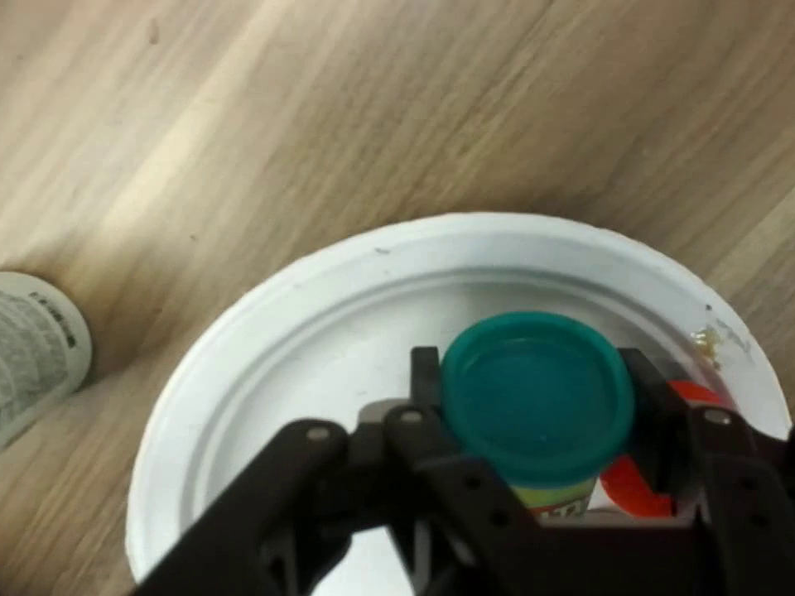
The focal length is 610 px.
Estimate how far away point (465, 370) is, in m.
0.16
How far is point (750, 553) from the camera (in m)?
0.08
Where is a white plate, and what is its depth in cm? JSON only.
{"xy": [298, 357], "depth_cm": 18.5}
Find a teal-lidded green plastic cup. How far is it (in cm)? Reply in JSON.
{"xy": [537, 382], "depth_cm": 15.6}
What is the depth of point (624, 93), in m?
0.18
